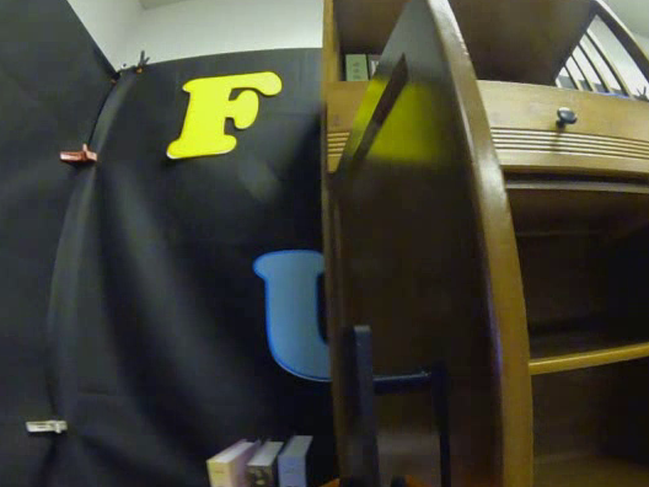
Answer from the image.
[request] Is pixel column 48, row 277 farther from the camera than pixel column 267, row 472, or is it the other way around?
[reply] My answer is pixel column 48, row 277.
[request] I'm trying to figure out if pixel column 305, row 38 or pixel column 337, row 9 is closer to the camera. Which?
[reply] Pixel column 337, row 9 is closest.
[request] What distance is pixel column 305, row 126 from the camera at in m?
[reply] It's roughly 1.012 meters from the lens.
